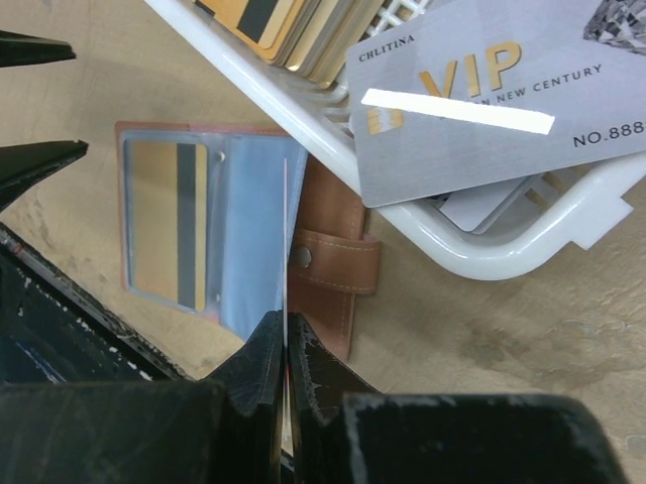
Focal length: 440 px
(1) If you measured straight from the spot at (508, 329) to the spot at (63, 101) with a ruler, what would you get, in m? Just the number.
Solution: 0.294
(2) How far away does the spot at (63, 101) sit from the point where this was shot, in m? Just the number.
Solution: 0.279
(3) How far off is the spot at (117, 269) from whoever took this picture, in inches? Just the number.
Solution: 10.9
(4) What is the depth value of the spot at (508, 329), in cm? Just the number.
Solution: 16.6
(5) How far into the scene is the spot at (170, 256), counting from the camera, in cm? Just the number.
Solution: 23.0
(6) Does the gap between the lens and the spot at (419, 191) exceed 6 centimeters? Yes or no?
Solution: yes
